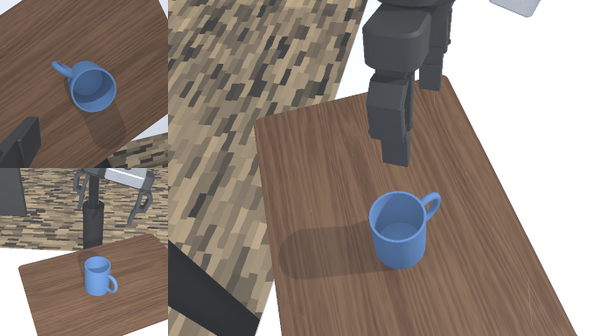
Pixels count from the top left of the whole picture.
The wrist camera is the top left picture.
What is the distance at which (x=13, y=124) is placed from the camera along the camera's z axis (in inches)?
14.93

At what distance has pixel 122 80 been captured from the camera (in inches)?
15.29

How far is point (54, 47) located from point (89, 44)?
0.211 feet

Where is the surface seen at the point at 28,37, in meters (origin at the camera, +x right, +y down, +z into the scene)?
(-0.094, -0.081, 0.347)

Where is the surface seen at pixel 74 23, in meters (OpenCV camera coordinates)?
(-0.016, -0.108, 0.352)

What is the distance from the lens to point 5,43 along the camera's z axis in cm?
34.5

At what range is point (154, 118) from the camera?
41.9cm

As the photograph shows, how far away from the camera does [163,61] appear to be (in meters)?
0.392

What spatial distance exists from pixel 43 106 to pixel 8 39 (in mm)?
133

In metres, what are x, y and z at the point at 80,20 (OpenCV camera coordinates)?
(-0.005, -0.113, 0.352)

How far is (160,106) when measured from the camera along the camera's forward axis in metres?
0.415

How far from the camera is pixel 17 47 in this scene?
0.349 metres

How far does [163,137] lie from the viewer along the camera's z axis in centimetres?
129.7

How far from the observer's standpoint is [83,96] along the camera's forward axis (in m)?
0.371
